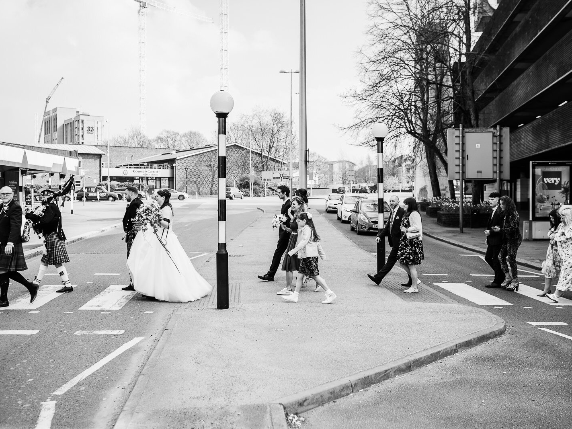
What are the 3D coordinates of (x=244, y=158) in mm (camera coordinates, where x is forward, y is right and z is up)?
(78711, -5915, 8073)

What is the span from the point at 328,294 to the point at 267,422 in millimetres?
4434

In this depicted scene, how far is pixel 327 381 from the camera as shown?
4.76 m

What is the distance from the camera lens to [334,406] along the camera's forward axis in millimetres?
4500

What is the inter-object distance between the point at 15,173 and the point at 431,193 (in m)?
39.3

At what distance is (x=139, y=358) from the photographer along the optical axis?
570 centimetres

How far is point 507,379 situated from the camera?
513cm

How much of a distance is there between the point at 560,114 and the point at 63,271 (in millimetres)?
19974

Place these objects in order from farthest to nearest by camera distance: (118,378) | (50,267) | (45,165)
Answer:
(45,165), (50,267), (118,378)

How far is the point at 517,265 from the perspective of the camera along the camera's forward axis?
14167mm

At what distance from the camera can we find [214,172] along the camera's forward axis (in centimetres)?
7342

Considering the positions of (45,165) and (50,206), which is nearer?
(50,206)

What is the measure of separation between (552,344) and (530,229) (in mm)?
14428

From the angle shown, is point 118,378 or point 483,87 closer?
point 118,378

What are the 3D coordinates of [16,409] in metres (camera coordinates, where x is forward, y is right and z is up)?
(4.39, -2.15, -1.55)

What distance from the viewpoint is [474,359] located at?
5.77 metres

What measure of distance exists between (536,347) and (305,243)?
3.46 m

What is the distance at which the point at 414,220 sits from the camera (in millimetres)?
9616

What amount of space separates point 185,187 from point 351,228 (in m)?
52.1

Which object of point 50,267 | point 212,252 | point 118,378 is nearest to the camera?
point 118,378

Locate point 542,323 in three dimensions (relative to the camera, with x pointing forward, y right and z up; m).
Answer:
(7.56, 3.60, -1.52)

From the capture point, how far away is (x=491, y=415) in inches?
169

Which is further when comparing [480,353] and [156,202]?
[156,202]
